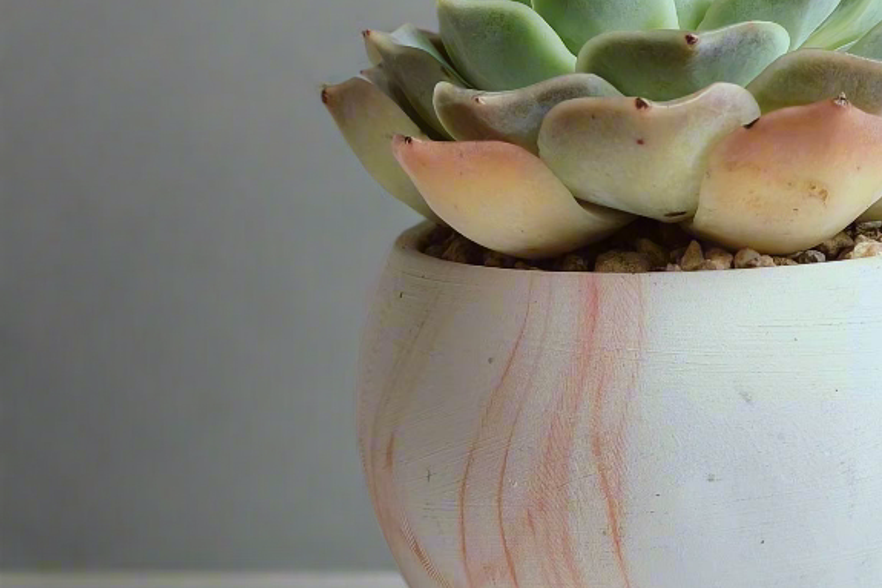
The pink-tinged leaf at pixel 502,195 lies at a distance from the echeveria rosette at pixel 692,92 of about 0.030 m.
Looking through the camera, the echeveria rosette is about 0.373 m away.
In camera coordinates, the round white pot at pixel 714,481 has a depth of 0.371 m.
